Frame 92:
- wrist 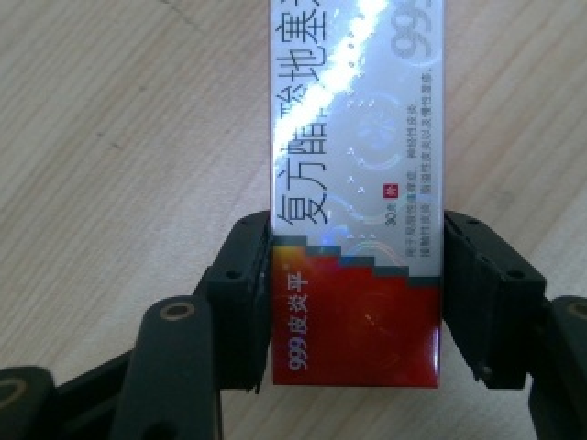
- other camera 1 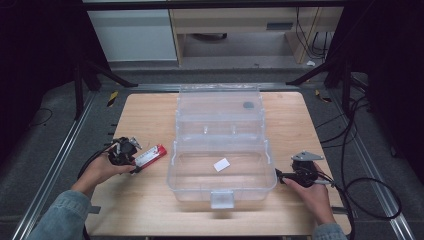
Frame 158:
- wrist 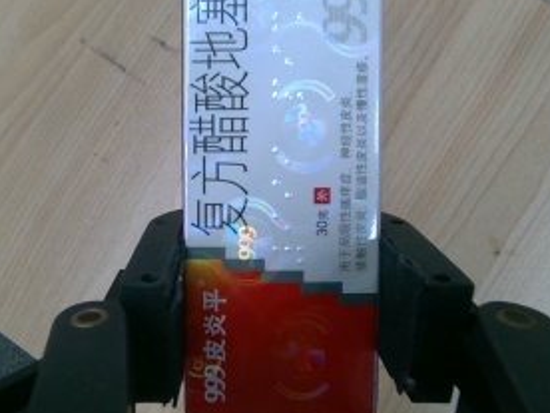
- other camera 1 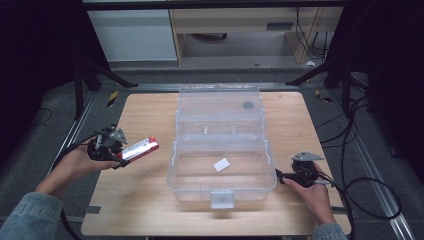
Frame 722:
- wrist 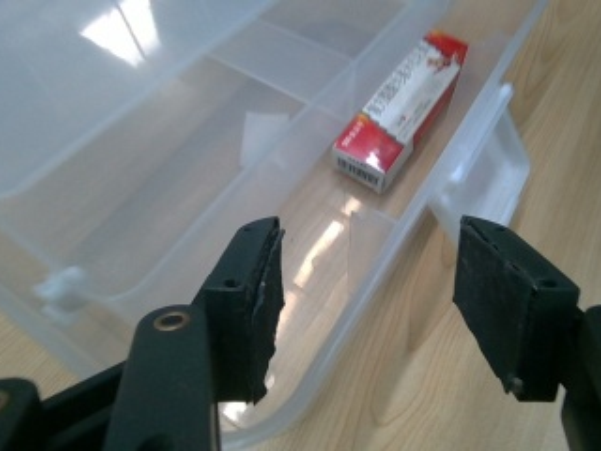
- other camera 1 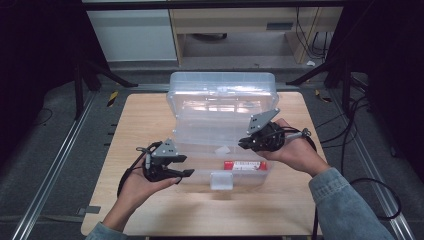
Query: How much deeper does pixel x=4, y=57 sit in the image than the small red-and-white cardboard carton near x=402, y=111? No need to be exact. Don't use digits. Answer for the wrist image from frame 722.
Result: ninety-two millimetres
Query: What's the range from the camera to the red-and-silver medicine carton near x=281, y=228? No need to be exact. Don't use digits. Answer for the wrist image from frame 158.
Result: seventy-eight millimetres
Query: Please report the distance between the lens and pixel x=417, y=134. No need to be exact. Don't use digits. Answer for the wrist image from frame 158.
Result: two hundred millimetres
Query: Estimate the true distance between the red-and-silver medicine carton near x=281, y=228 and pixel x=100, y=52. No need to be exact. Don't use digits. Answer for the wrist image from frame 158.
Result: one hundred seventy-seven millimetres
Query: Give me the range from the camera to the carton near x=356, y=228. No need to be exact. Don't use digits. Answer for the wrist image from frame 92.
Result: seventy-eight millimetres
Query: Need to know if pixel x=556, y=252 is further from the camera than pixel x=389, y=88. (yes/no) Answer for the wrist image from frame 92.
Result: yes
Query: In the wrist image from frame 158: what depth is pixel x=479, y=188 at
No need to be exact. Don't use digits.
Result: one hundred ninety-eight millimetres
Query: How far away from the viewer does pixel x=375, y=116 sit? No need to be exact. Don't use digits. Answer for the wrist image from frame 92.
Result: seventy-seven millimetres
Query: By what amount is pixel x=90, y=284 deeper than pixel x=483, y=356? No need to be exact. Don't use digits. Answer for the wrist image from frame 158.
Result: one hundred forty-one millimetres
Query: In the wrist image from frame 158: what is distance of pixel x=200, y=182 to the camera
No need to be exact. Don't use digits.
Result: seventy-seven millimetres
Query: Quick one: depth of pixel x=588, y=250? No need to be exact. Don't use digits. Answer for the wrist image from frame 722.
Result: two hundred forty millimetres
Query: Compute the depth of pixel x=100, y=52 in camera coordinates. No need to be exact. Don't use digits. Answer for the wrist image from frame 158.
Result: two hundred nine millimetres
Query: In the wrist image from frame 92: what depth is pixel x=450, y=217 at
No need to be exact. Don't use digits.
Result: eighty-six millimetres
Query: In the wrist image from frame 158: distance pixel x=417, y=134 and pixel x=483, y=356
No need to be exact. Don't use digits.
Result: one hundred forty-nine millimetres
